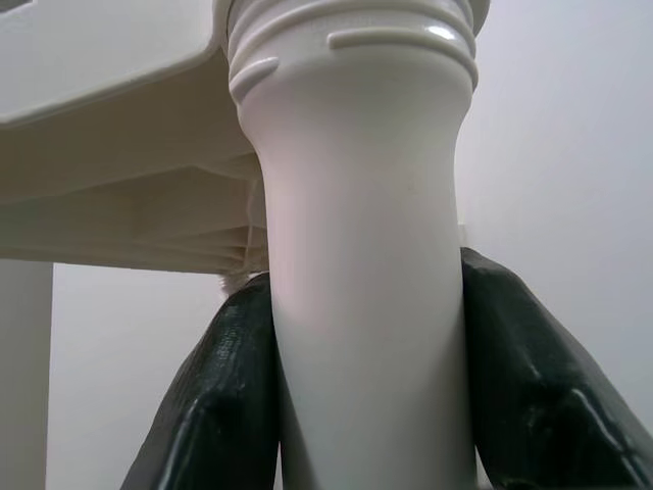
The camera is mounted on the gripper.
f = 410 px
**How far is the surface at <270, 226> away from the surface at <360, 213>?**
Around 1.9 centimeters.

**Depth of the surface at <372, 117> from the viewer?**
Around 6.3 centimeters.

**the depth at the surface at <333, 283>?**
Around 6.7 centimeters.

